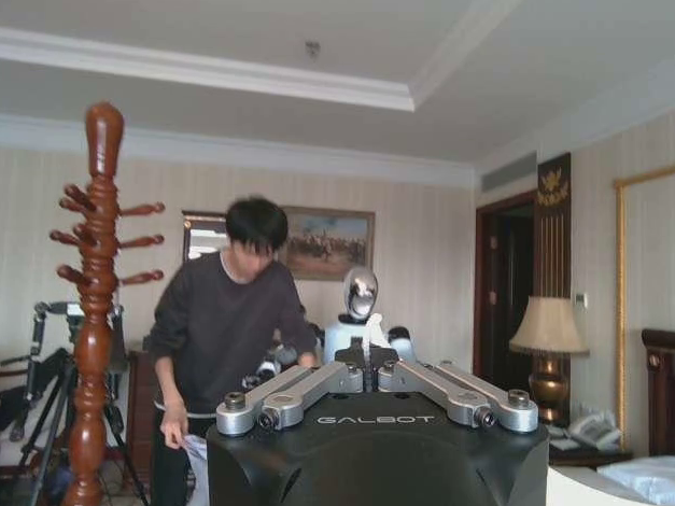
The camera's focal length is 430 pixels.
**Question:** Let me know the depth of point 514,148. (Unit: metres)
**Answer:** That's 3.303 metres.

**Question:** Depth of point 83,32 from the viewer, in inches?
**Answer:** 88.7 inches or so.

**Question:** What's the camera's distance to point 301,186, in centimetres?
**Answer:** Close to 360.7 centimetres.

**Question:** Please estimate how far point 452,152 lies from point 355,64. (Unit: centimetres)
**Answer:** About 146.8 centimetres, straight-line.

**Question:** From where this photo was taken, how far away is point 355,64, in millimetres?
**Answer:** Close to 2472 millimetres.

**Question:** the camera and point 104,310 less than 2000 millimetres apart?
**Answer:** yes

